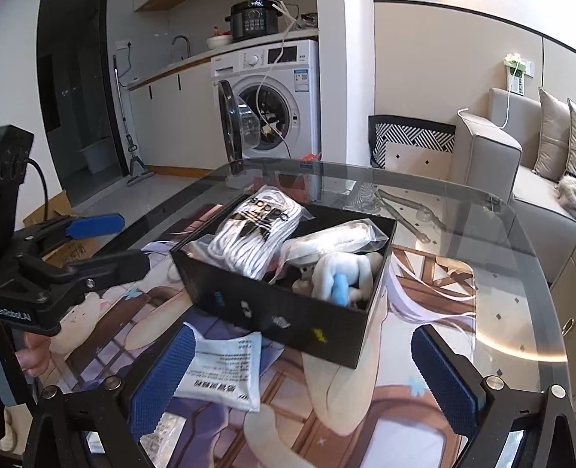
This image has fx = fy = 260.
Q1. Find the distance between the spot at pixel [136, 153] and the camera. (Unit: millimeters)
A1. 2054 mm

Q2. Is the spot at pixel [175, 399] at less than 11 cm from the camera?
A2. no

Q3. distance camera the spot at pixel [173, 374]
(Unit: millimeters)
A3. 82 mm

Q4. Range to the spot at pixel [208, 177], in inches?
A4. 24 in

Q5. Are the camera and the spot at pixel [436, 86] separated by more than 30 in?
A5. yes

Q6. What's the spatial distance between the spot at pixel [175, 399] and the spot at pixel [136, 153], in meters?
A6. 2.45 m

